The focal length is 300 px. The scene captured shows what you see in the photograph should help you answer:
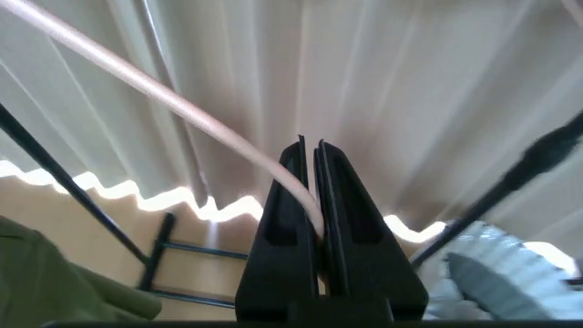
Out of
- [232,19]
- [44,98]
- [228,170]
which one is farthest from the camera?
[228,170]

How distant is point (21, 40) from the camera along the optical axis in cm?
57.4

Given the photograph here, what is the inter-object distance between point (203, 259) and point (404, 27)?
33.61 inches

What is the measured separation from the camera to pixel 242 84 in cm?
62.7

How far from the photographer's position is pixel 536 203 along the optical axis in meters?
0.828

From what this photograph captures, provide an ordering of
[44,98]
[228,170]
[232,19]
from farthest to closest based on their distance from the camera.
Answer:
[228,170] → [44,98] → [232,19]

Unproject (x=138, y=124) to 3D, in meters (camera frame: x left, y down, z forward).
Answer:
(0.363, -0.099, 0.718)

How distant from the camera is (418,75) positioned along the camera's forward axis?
0.605 metres

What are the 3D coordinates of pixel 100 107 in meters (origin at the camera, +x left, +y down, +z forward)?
(0.421, -0.130, 0.660)

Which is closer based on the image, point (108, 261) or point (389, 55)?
point (389, 55)

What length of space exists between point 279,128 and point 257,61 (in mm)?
196

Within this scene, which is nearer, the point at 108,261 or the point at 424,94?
the point at 424,94

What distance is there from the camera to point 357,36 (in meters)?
0.544

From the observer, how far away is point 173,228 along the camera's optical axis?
1.006 m

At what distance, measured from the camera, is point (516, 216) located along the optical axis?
35.10 inches

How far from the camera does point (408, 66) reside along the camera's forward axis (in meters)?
0.586

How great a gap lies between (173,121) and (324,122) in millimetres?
371

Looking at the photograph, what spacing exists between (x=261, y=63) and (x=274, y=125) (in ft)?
0.587

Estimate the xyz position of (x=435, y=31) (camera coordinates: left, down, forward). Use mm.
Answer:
(-265, -239, 523)

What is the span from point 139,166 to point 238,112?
0.377 m

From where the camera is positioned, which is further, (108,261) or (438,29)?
(108,261)

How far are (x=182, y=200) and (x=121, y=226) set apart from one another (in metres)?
0.211

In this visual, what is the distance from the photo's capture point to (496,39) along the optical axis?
0.512 meters
